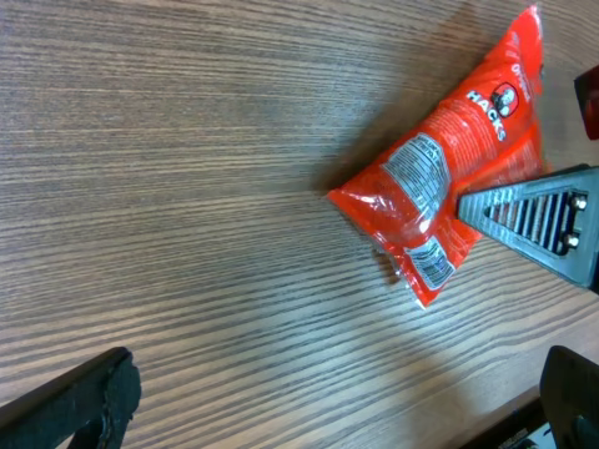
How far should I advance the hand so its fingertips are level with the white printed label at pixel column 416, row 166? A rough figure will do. around 14 centimeters
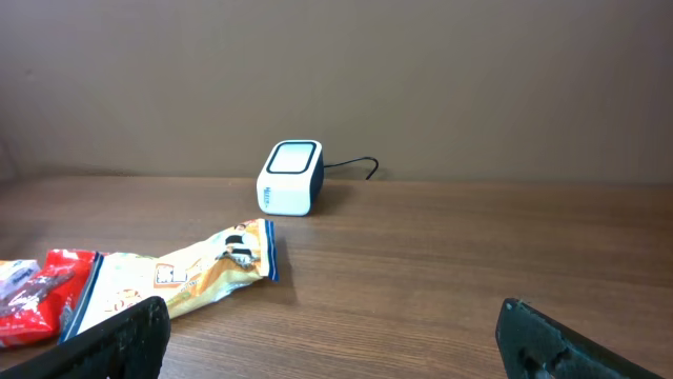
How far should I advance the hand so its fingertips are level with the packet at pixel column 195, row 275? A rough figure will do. around 22 centimeters
